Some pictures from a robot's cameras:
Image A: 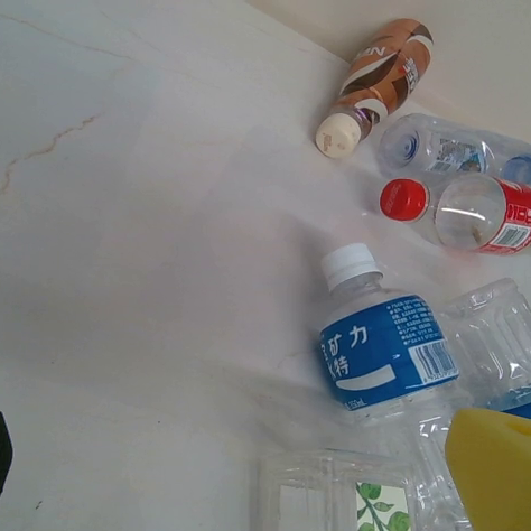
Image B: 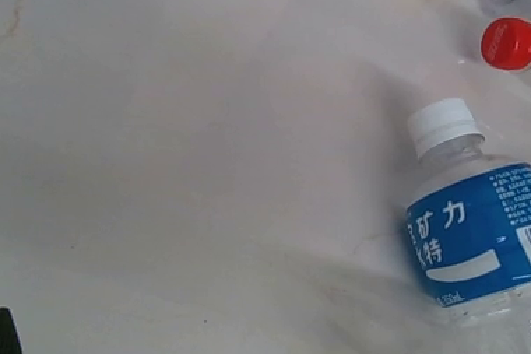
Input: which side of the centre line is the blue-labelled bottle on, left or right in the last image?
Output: right
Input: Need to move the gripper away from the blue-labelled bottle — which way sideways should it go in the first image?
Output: left
